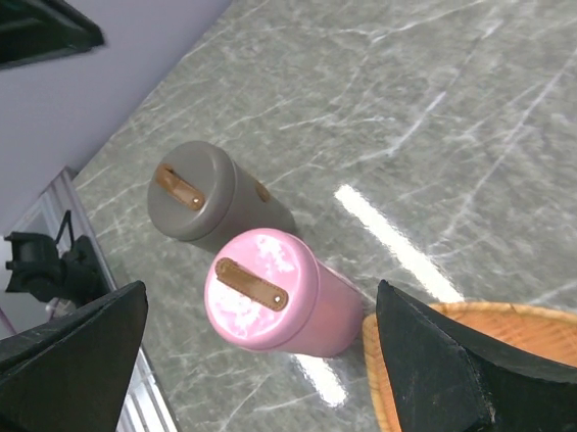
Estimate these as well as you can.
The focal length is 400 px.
- tool tip to the pink container at 273,298: 181 millimeters
- TCP to the woven fan-shaped tray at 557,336 along tool axis: 75 millimeters
- required lateral move for the woven fan-shaped tray: right
- gripper advance to level with the grey container at 205,199: 202 millimeters
- sideways alignment to the grey container at 205,199: 62 millimeters left
